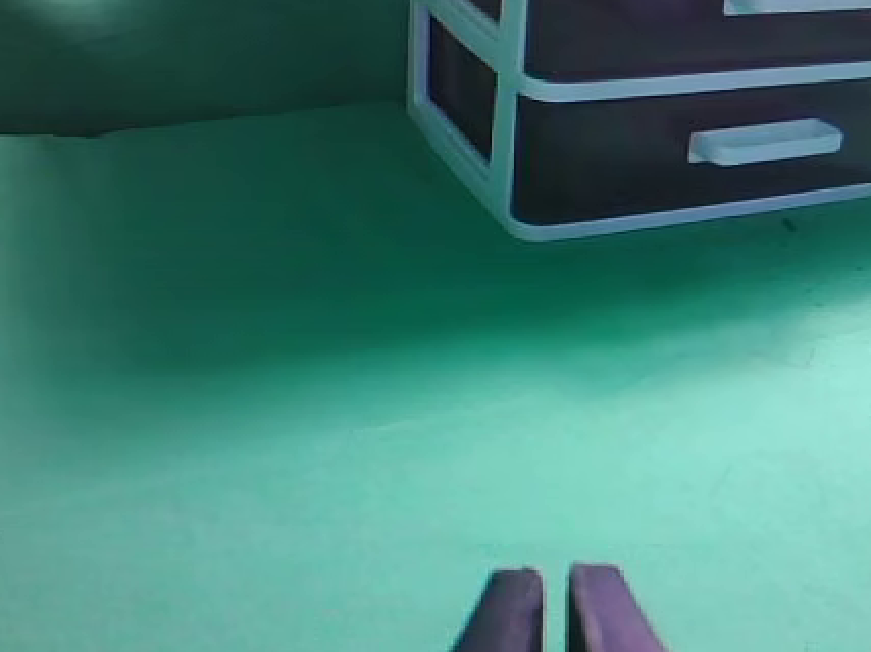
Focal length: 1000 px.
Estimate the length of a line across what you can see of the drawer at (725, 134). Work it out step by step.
True size ≈ 7.5 cm
Edges: (723, 93), (729, 201)
Size in pixels = √((729 − 723)² + (201 − 93)²) = 108 px
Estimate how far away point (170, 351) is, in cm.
48.6
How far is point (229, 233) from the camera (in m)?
0.588
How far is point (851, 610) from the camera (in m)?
0.404
